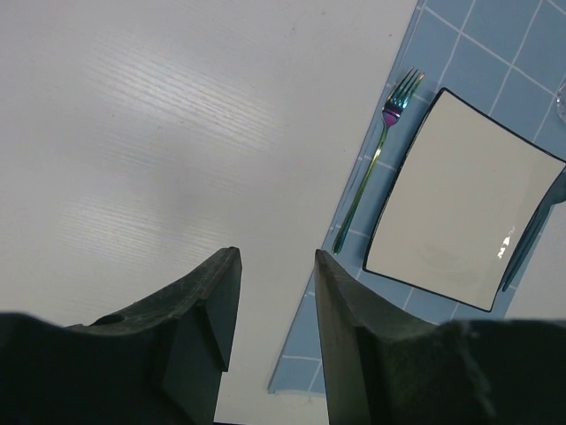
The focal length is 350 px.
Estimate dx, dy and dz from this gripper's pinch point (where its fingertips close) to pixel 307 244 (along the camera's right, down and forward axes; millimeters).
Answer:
(27, 16, 232)

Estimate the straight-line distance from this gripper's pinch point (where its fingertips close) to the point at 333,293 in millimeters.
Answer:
57

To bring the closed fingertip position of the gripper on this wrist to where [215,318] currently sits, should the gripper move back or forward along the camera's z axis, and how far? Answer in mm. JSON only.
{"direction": "back", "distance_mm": 53}

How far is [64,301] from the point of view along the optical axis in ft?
1.069

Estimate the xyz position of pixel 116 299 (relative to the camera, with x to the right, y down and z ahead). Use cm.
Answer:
(-16.8, 8.3, 33.9)

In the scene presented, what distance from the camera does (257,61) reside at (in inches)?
12.72

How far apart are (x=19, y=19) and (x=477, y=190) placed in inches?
19.01

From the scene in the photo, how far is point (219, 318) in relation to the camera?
10.3cm

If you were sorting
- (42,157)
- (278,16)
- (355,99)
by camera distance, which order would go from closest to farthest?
(42,157) < (278,16) < (355,99)

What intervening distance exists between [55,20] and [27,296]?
0.787 ft

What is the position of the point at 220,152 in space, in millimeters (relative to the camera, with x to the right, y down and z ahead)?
(-64, -61, 334)

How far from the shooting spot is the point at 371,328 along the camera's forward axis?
0.221 ft

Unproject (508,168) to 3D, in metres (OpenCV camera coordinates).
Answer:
(0.272, -0.058, 0.421)

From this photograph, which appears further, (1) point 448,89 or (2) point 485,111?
(2) point 485,111

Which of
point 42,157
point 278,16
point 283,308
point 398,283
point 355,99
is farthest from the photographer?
point 398,283

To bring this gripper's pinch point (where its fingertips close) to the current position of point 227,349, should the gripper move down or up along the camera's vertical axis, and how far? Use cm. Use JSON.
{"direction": "down", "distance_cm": 2.9}

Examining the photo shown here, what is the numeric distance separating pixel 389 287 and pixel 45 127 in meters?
0.394

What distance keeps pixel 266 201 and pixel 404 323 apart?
292 mm

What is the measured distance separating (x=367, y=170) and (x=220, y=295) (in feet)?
1.004

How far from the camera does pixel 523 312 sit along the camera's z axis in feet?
1.653

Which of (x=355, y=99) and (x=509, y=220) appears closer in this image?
(x=355, y=99)

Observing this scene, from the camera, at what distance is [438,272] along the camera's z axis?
0.434 meters

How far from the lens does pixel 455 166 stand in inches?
15.88

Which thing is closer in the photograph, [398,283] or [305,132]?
[305,132]

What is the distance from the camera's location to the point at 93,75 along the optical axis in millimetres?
289

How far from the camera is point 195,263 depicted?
35.2 cm

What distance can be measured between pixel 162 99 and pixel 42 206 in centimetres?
14.2
